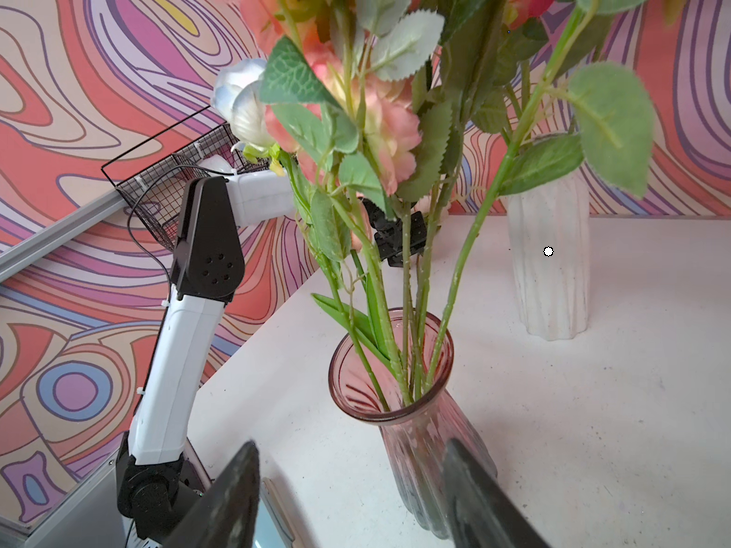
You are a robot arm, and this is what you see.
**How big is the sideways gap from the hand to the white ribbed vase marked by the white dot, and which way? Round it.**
From here, 23cm to the right.

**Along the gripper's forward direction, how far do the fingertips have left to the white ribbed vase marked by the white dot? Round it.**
Roughly 26cm ahead of the tips.

